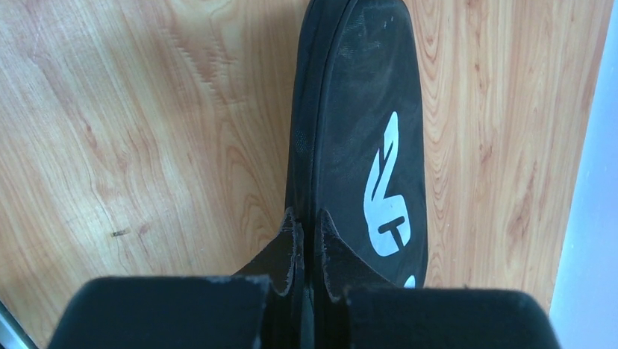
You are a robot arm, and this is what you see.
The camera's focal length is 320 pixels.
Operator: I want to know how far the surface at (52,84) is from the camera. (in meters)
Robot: around 0.180 meters
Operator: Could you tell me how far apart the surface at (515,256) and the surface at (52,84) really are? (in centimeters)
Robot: around 60.9 centimeters
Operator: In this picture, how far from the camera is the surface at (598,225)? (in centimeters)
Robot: around 55.3 centimeters
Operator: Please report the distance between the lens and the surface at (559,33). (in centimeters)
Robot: around 38.8 centimeters
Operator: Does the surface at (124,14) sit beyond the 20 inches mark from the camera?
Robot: no
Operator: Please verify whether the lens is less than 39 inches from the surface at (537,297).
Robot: yes
